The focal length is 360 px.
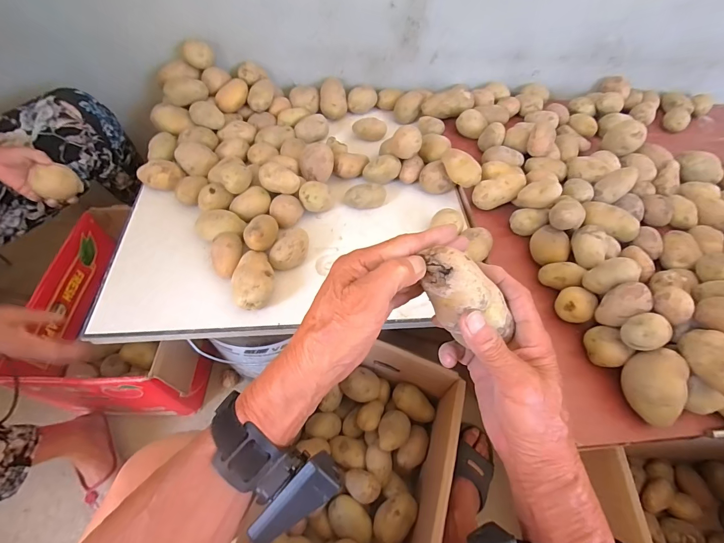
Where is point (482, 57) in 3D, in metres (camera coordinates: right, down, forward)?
(0.268, -0.478, 0.792)

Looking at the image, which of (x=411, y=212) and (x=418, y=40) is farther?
(x=418, y=40)

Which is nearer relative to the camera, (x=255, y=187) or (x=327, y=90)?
(x=255, y=187)

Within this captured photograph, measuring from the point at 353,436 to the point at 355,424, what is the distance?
2.9cm

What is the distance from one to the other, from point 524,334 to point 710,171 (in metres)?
0.725

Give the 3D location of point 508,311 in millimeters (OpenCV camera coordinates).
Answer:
(122, 33, 296)

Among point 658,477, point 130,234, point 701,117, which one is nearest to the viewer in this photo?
point 130,234

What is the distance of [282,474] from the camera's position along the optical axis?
258 millimetres

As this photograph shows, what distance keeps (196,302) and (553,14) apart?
2.857ft

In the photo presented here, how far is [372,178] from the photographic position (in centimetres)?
65.9

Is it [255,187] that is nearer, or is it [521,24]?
[255,187]

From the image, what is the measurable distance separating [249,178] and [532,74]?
696 millimetres

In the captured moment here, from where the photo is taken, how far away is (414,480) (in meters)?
0.720

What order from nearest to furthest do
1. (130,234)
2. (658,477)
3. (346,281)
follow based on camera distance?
(346,281)
(130,234)
(658,477)

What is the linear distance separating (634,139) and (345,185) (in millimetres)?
561

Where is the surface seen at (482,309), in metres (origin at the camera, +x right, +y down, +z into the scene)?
(0.095, 0.030, 0.279)

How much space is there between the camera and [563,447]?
0.261 m

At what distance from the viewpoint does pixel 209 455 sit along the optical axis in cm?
24.1

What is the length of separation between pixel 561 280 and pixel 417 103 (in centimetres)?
48.0

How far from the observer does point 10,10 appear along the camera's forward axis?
659 mm

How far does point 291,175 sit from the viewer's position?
23.07 inches

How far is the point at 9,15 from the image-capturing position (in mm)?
664

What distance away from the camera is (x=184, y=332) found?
0.502 meters
